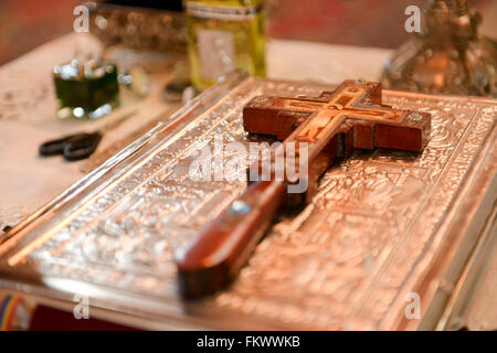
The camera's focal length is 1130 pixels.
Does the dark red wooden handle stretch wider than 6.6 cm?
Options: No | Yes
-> No
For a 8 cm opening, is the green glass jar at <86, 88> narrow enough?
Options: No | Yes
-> Yes
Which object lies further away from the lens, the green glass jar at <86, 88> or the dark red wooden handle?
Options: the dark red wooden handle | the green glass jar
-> the green glass jar
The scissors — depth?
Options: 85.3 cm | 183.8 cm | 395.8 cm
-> 85.3 cm
